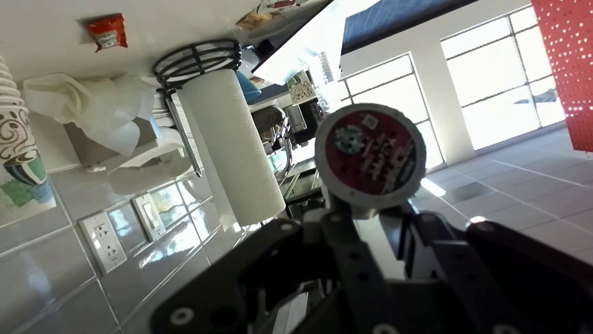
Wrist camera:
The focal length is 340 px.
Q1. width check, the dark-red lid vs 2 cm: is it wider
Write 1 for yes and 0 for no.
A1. 1

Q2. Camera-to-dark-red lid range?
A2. The dark-red lid sits about 14.0 cm away.

